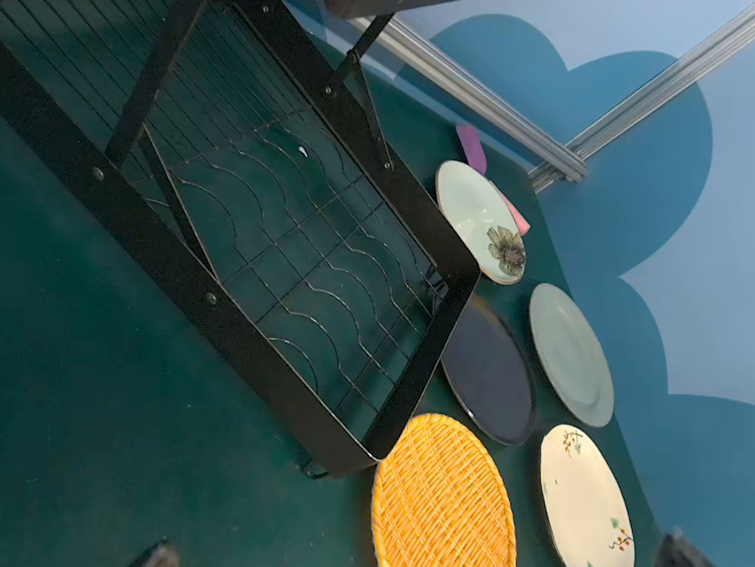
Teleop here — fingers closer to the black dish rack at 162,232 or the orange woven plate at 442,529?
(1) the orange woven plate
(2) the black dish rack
2
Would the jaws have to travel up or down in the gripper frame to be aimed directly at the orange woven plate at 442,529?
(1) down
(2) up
1
